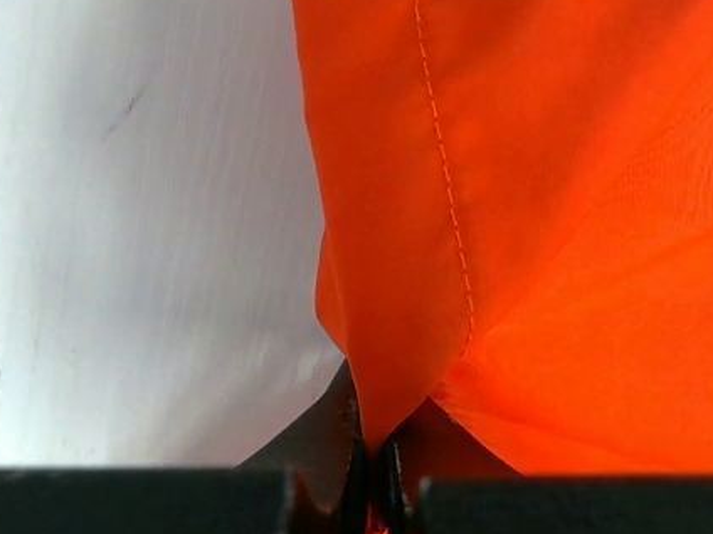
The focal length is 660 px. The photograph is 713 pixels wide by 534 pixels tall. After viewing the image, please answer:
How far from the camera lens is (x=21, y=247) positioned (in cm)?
15.0

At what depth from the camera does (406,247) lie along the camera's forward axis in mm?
118

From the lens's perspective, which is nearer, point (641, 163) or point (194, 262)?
point (641, 163)

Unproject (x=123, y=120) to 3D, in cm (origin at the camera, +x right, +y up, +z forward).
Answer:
(-4.9, 3.1, 14.2)

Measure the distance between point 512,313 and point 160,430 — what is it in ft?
0.305

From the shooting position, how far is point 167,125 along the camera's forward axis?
14.2 cm

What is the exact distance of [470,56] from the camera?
4.81 inches

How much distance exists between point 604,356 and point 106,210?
0.383 feet

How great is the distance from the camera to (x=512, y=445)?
0.155 metres

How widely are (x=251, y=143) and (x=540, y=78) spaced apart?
0.062m

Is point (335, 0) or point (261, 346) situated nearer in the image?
point (335, 0)

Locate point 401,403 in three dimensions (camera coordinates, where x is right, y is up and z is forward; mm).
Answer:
(7, -22, 105)

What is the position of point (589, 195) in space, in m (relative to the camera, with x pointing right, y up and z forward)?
(0.047, 0.014, 0.130)

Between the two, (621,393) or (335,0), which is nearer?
(335,0)

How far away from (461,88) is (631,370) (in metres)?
0.078

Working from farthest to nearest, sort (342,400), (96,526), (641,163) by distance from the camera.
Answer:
1. (641,163)
2. (342,400)
3. (96,526)

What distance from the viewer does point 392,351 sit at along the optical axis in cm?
10.9

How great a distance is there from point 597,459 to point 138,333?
0.378 feet

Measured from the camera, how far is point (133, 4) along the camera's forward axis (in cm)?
13.4

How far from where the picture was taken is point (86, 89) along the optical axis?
0.139m

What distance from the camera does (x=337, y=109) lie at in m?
0.125

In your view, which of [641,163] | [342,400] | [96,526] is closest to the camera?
[96,526]

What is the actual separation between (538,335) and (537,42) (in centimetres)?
6.2
